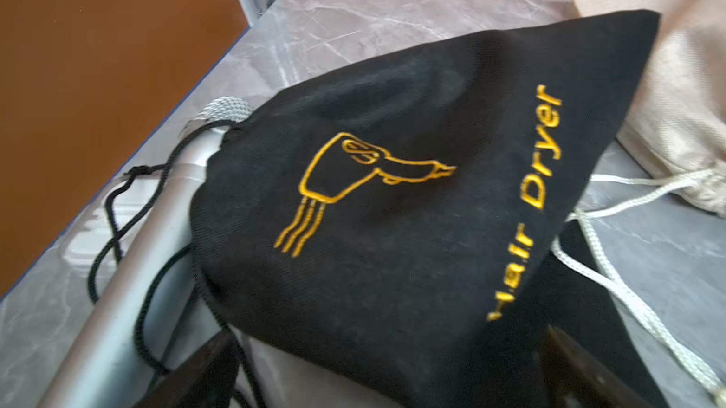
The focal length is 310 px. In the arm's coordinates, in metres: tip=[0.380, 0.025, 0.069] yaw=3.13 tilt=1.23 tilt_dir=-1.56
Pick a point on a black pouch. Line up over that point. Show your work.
Black pouch: at (411, 210)
Going straight down, the gripper lands at: (390, 345)
Offset right in the picture ≈ 0.009 m
Offset up in the picture ≈ 0.036 m
Picture right, in the arm's axes = (cos(yaw), sin(yaw)) = (cos(3.13), sin(3.13)) = (-1.000, 0.012)
Picture up, in the arm's axes = (-sin(yaw), cos(yaw)) = (-0.012, -1.000)
Move = offset right × picture right + offset up × picture up = 0.009 × (-1.000, 0.012) + 0.036 × (-0.012, -1.000) = (-0.009, -0.036) m
Target = tip + move = (0.380, 0.025) + (-0.009, -0.036) = (0.371, -0.011) m
Length of the move = √((-0.009)² + (-0.036)²) = 0.037 m
Lined up before the move (within 0.02 m)? 0.037 ≥ 0.02, so no
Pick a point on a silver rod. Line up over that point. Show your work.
Silver rod: at (147, 256)
Going straight down, the gripper lands at: (390, 345)
Offset right in the picture ≈ -0.114 m
Offset up in the picture ≈ 0.043 m
Picture right, in the arm's axes = (cos(yaw), sin(yaw)) = (cos(3.13), sin(3.13)) = (-1.000, 0.012)
Picture up, in the arm's axes = (-sin(yaw), cos(yaw)) = (-0.012, -1.000)
Move = offset right × picture right + offset up × picture up = -0.114 × (-1.000, 0.012) + 0.043 × (-0.012, -1.000) = (0.113, -0.044) m
Target = tip + move = (0.380, 0.025) + (0.113, -0.044) = (0.493, -0.019) m
Length of the move = √(0.113² + (-0.044)²) = 0.121 m
Lined up before the move (within 0.02 m)? 0.121 ≥ 0.02, so no
